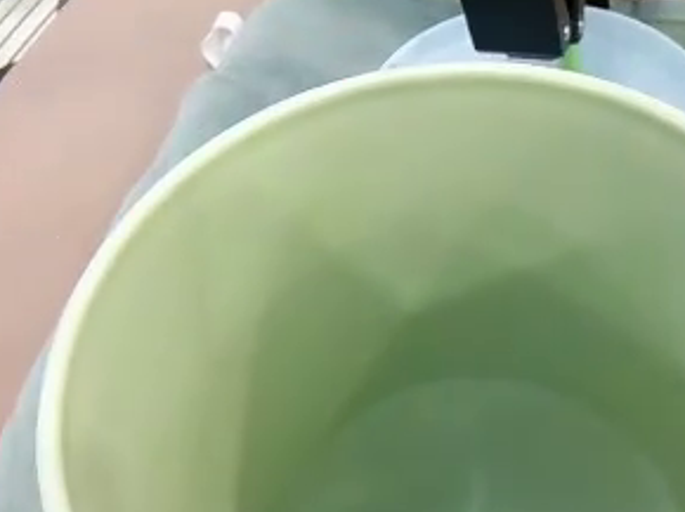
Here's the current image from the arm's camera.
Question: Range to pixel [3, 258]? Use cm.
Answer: 35.0cm

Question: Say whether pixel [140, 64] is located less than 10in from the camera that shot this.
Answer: nope

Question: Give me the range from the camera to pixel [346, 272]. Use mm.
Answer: 132mm

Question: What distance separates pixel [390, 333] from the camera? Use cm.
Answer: 14.2cm

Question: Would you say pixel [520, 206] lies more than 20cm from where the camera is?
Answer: nope

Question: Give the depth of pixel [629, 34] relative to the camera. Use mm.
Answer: 271mm

